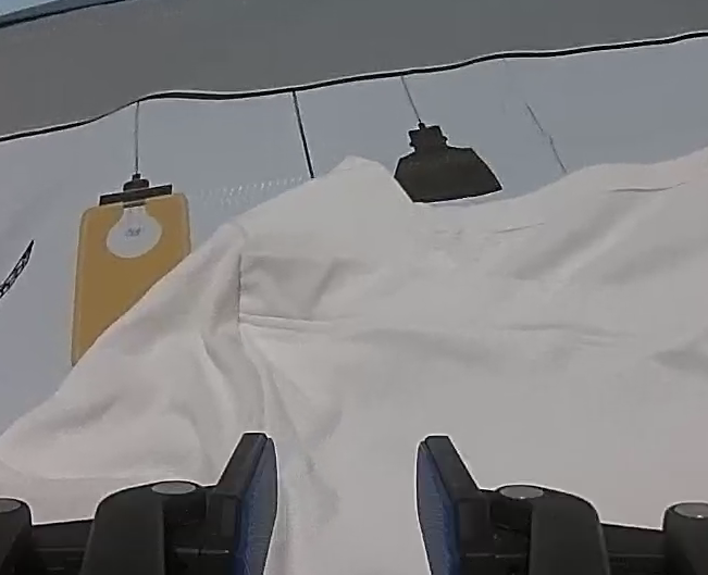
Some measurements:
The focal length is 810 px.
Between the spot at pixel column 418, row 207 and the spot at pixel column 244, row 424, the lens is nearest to the spot at pixel column 244, row 424.
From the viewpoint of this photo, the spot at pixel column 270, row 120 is 47.4 cm away.
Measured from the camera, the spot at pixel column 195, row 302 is 38.0 cm away.
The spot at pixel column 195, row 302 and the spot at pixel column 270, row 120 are 14.4 cm apart.
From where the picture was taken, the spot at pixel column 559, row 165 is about 43.4 cm away.
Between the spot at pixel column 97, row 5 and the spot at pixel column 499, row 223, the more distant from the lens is the spot at pixel column 97, row 5.
